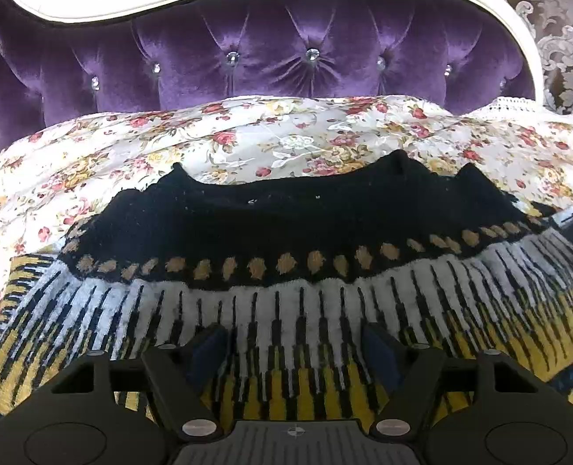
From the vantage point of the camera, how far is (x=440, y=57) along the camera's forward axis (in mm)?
337

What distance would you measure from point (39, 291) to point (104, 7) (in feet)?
1.24

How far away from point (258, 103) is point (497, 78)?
1.086ft

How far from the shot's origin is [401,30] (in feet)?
1.05

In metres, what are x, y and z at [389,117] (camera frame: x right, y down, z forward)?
(0.110, -0.126, 0.328)

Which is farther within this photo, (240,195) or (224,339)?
(240,195)

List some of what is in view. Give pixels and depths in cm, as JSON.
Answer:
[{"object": "purple tufted headboard", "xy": [255, 56], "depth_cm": 33.9}, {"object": "knitted sweater", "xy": [299, 271], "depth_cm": 15.4}, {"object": "floral bedspread", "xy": [79, 174], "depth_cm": 25.1}]

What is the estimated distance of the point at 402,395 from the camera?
0.07 metres

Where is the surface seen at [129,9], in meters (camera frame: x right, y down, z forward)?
(-0.197, -0.284, 0.305)

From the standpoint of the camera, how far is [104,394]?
0.212ft

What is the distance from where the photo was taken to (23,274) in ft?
0.48

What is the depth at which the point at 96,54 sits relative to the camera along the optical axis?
32.1 cm

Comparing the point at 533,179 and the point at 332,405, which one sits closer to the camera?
the point at 332,405

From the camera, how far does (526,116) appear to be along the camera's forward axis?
36.1 centimetres

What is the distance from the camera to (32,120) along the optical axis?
1.112 feet

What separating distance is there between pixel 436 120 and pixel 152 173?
1.010 feet

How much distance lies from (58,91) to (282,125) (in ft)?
1.04

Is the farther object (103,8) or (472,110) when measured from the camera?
(472,110)
